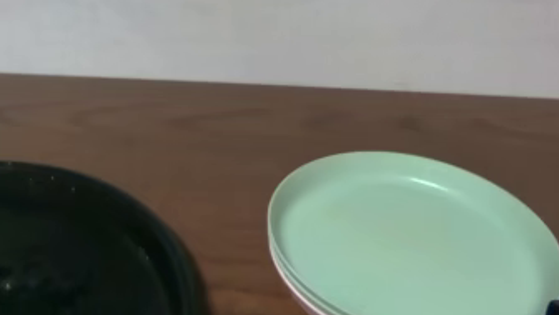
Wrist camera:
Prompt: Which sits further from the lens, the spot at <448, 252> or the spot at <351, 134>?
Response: The spot at <351, 134>

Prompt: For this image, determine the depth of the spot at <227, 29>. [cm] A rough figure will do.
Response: About 58 cm

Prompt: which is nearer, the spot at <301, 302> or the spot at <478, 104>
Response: The spot at <301, 302>

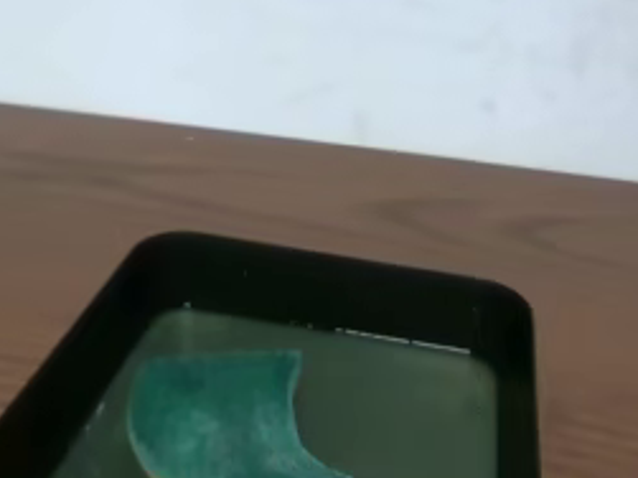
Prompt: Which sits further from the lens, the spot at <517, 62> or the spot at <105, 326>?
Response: The spot at <517, 62>

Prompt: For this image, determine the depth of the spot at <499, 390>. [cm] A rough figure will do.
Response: About 37 cm

